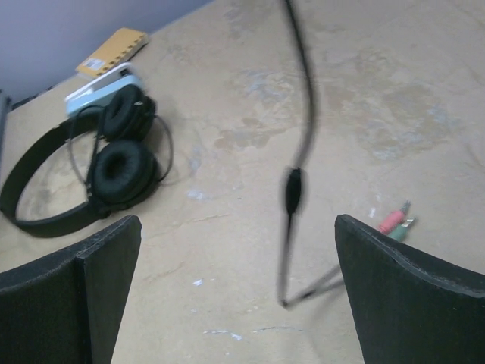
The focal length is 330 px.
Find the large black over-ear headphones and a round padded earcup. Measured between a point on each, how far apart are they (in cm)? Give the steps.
Large black over-ear headphones: pixel (123, 174), depth ≈ 31.5 cm
Round padded earcup: pixel (121, 108), depth ≈ 34.1 cm
Offset in the image plane ≈ 7.1 cm
Depth offset = 34.1 - 31.5 = 2.6 cm
Distance = √(offset in the image plane² + depth offset²) = √(7.1² + 2.6²) = 7.6 cm
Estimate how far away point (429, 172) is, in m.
0.26
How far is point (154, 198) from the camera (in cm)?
33.6
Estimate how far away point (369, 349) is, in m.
0.11
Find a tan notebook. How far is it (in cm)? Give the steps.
Location: (119, 48)
Edges: (86, 78), (138, 31)
Apparent size = √((138 - 86)² + (78 - 31)²) = 70 px
True size ≈ 10.9 cm
Distance = focal length × true size / apparent size = 330 × 10.9 / 70 = 51.4 cm
